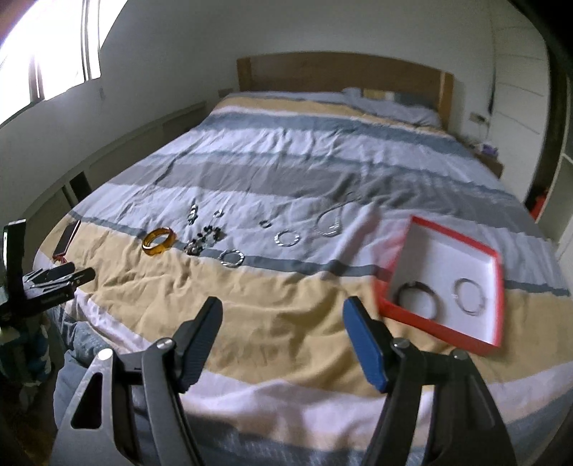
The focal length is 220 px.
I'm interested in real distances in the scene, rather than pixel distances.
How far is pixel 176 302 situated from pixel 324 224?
0.293 m

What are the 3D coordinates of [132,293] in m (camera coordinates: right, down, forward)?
(-0.261, 0.090, 0.309)

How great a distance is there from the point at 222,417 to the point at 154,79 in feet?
6.597

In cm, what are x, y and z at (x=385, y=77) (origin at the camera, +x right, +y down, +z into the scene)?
(80.2, -127.6, 122.8)

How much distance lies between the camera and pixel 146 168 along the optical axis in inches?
28.11

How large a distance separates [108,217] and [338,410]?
68.2cm

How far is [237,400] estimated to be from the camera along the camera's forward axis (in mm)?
179

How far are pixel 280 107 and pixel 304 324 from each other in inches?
55.37

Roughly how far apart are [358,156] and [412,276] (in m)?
0.497

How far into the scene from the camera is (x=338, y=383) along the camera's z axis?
0.670 feet

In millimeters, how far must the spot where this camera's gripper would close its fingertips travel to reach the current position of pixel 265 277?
198

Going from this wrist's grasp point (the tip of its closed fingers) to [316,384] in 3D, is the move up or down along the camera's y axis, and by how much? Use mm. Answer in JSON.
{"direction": "down", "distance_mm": 119}

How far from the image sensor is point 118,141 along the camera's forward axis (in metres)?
1.097

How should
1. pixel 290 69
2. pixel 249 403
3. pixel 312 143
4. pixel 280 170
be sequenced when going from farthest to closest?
1. pixel 290 69
2. pixel 312 143
3. pixel 280 170
4. pixel 249 403

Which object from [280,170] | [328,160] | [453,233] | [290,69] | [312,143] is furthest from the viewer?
[290,69]

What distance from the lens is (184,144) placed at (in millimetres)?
875

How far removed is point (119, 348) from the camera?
22.4cm

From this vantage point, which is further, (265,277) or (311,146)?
(311,146)

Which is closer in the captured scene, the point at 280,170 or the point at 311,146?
the point at 280,170

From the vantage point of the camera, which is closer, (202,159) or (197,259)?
(197,259)

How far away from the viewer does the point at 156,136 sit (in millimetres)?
1437

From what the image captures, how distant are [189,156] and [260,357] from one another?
76.7 centimetres

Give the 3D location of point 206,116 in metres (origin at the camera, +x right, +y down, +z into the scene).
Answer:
(-0.805, -1.306, 1.937)

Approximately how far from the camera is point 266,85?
154.9 cm

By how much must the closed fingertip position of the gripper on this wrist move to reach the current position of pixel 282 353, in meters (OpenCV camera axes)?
(-0.002, 0.096, 0.106)

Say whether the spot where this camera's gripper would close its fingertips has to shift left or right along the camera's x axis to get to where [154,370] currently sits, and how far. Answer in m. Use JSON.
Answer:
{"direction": "left", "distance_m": 0.043}

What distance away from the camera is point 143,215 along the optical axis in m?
0.470
